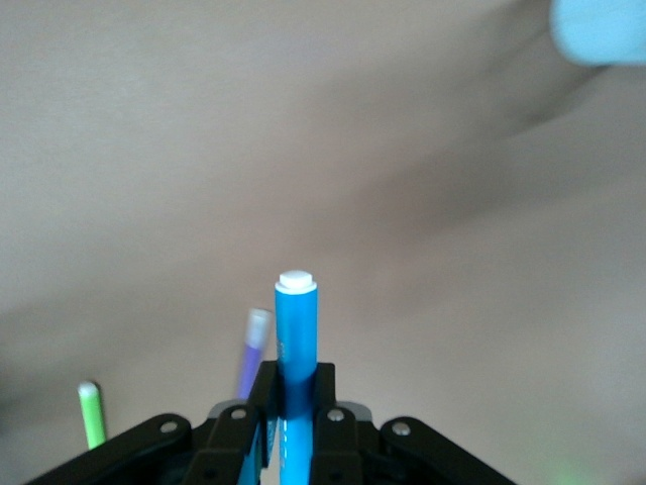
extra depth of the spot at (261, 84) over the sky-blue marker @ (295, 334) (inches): 5.9
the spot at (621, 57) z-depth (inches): 11.2
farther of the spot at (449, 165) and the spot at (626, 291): spot at (626, 291)
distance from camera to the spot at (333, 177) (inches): 12.5
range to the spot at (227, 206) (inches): 12.8
